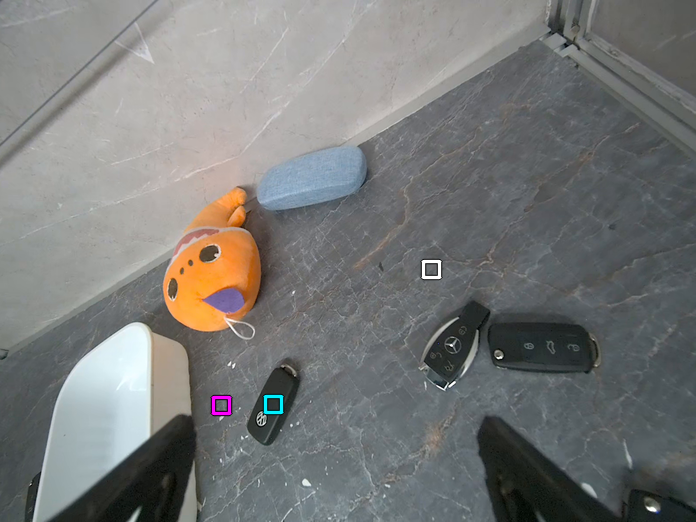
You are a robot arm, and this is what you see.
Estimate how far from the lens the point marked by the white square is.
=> 288 mm
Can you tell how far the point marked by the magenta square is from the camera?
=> 326 mm
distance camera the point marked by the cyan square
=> 283 mm
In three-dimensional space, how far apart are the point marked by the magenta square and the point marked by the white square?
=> 269 mm
